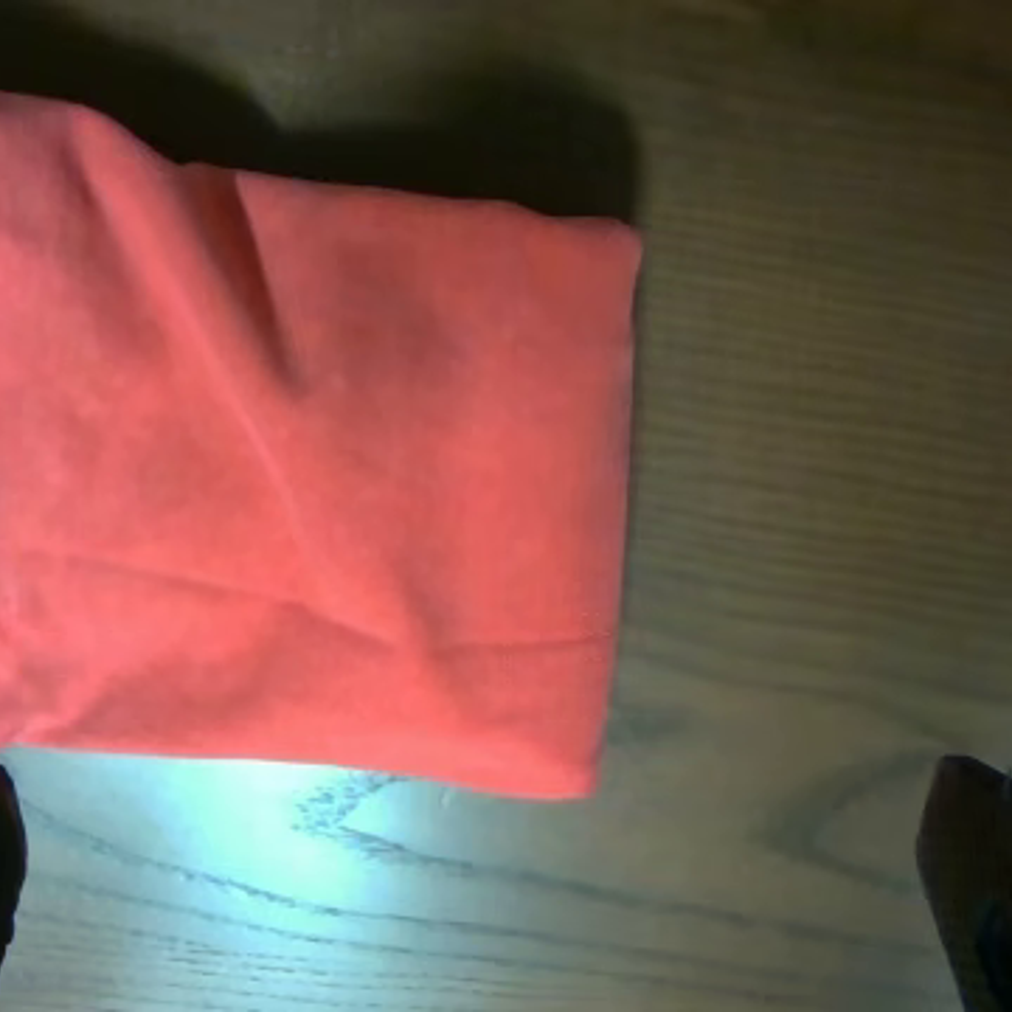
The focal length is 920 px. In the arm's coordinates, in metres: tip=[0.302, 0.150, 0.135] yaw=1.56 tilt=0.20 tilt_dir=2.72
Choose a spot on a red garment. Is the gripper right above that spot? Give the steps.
Red garment: at (150, 425)
Going straight down, the gripper lands at: (426, 541)
Error right in the image ≈ -0.057 m
Error up in the image ≈ 0.025 m
Image right, in the arm's axes = (cos(yaw), sin(yaw)) = (cos(1.56), sin(1.56)) = (0.011, 1.000)
Image up, in the arm's axes = (-sin(yaw), cos(yaw)) = (-1.000, 0.011)
Move = error right * image right + error up * image up = -0.057 * (0.011, 1.000) + 0.025 * (-1.000, 0.011) = (-0.026, -0.057) m
New position = tip + move = (0.302, 0.150) + (-0.026, -0.057) = (0.276, 0.093) m
Distance to move = sqrt((-0.026)^2 + (-0.057)^2) = 0.063 m
Lined up (within 0.02 m)? 0.063 >= 0.02, so no
